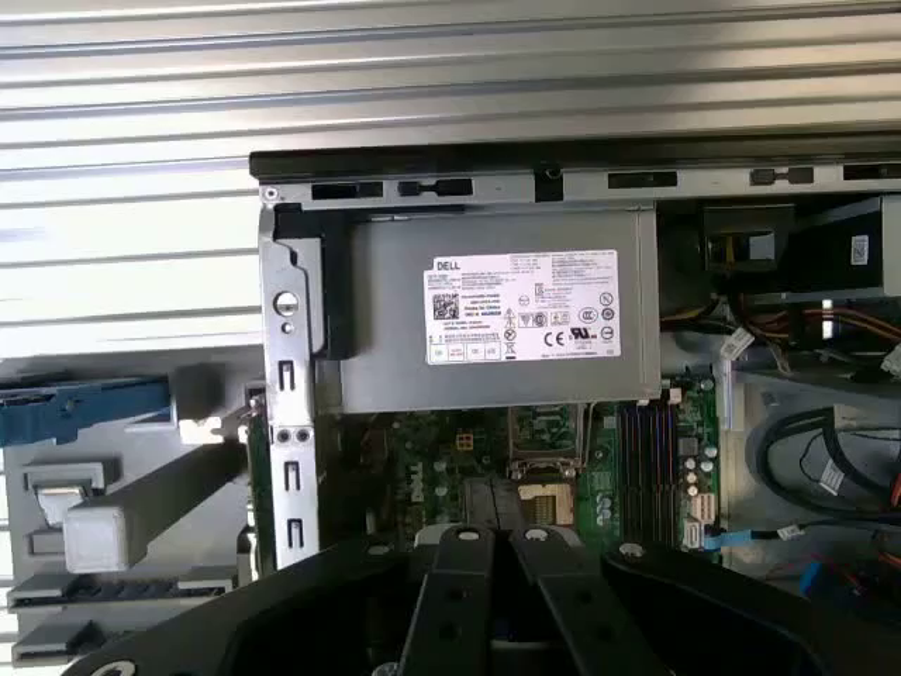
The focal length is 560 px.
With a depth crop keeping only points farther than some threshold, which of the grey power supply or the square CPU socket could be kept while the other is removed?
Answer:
The square CPU socket
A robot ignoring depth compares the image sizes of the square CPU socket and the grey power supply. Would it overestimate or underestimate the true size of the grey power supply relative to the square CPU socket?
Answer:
Overestimate
